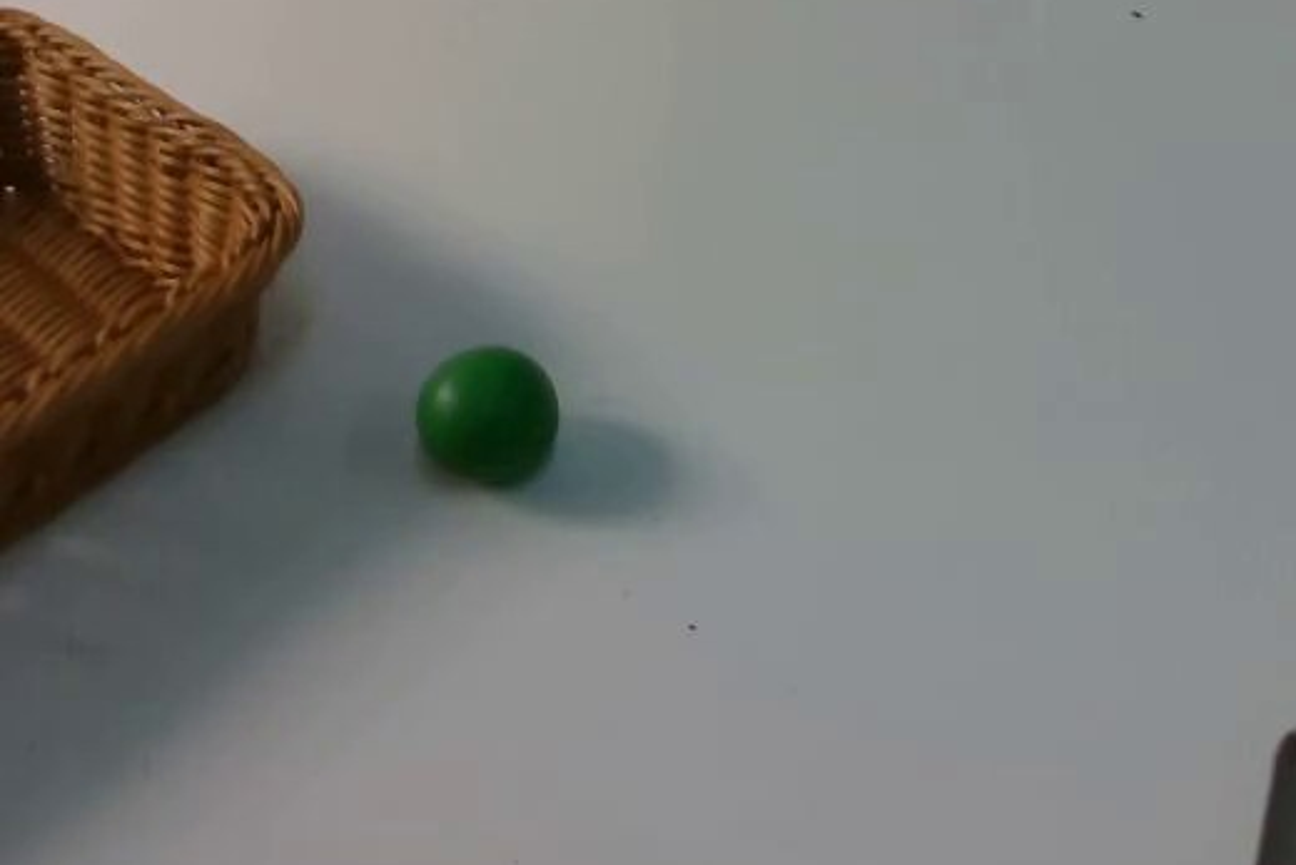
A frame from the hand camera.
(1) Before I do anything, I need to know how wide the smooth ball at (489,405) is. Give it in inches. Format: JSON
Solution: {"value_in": 1.7}
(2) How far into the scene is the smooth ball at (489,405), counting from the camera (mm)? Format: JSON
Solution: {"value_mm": 477}
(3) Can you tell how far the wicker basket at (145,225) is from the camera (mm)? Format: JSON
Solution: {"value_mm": 545}
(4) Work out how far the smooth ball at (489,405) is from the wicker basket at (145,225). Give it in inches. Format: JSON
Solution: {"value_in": 6.5}
